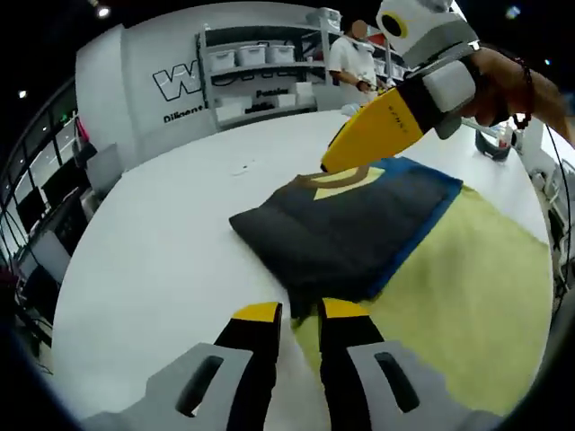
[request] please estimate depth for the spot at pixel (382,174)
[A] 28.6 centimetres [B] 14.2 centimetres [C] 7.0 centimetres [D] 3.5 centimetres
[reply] [A]
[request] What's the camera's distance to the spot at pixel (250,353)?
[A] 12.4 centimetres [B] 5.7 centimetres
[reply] [B]
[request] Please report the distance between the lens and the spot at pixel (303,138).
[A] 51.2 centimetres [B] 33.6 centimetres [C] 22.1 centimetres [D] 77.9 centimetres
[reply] [A]
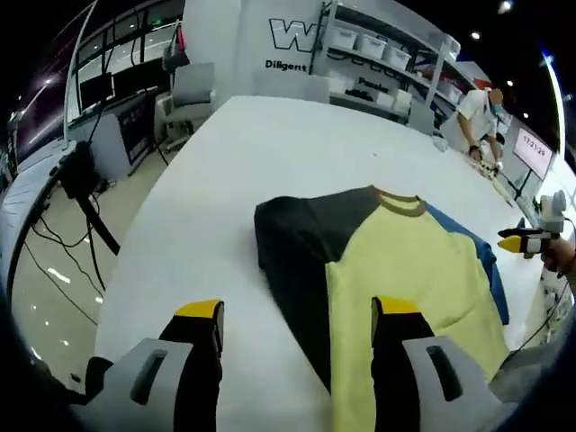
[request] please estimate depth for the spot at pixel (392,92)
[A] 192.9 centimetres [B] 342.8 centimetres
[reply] [A]
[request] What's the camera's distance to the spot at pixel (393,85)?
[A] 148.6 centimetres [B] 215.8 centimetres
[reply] [B]
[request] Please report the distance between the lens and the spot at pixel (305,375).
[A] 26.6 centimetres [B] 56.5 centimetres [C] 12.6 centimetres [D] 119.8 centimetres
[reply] [C]
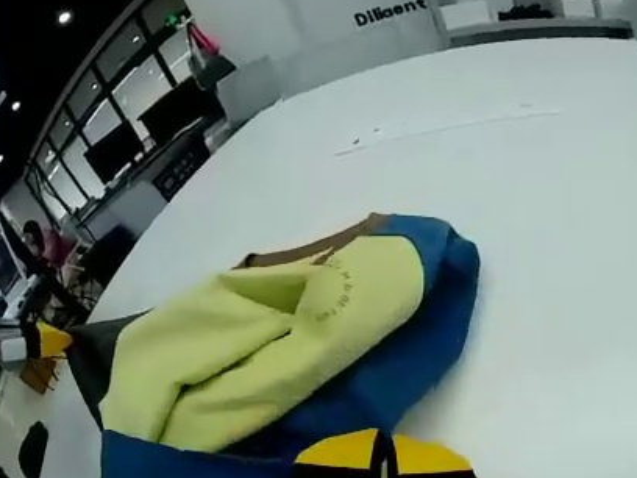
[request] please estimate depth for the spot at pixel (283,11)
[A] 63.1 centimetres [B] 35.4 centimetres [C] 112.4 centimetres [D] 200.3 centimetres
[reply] [D]
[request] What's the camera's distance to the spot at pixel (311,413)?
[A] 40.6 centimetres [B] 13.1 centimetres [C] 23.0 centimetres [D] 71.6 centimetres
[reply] [B]
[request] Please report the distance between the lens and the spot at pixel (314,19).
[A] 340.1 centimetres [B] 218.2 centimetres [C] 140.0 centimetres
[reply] [B]
